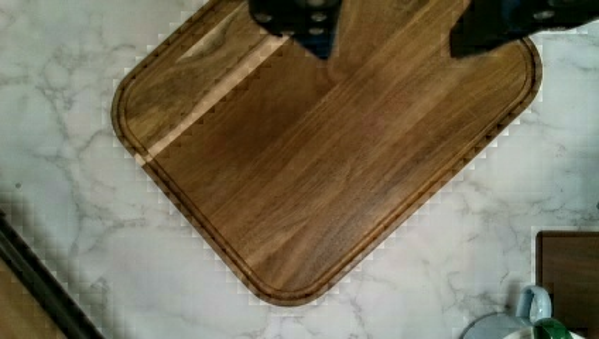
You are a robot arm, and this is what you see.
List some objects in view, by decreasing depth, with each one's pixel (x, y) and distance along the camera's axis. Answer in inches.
1. wooden cutting board: [294, 165], 17.8 in
2. dark brown wooden board: [567, 262], 17.2 in
3. light blue mug: [534, 307], 16.1 in
4. wooden cutting board: [21, 315], 15.3 in

